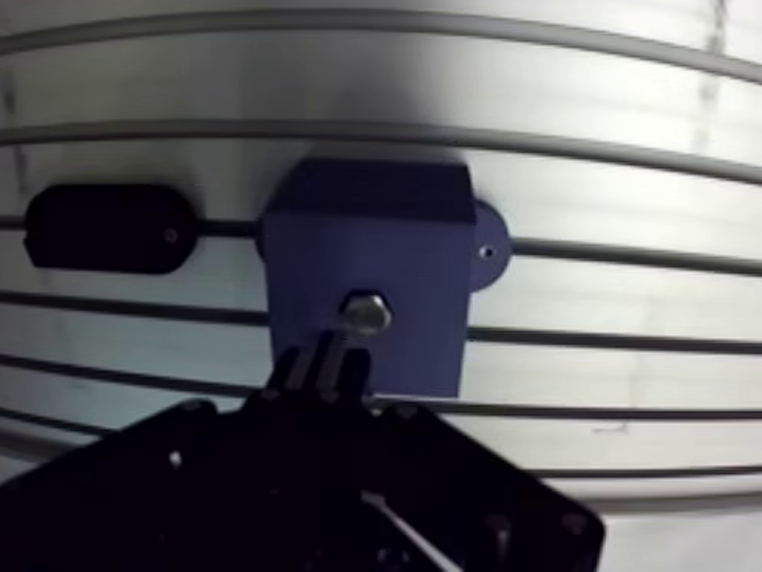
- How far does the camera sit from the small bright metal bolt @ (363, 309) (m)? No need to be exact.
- 0.21 metres
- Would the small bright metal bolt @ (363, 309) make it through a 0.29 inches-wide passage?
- No
